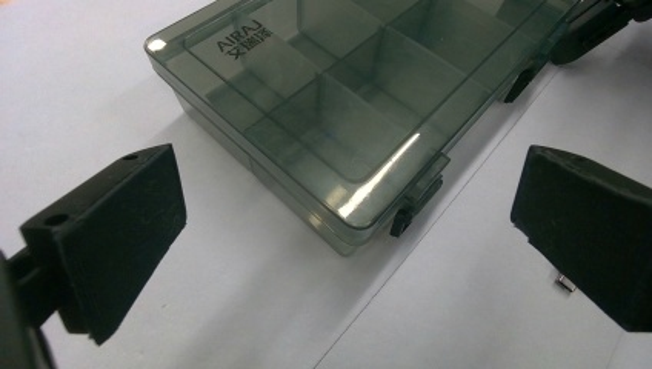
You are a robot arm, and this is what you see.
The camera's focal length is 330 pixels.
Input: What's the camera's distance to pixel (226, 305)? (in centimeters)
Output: 14.6 cm
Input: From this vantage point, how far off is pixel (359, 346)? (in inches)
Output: 5.5 in
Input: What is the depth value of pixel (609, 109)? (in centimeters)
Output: 21.1 cm
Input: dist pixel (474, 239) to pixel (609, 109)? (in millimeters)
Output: 138 mm
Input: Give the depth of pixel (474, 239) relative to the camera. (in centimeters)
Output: 16.6 cm
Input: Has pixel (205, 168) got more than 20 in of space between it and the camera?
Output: no
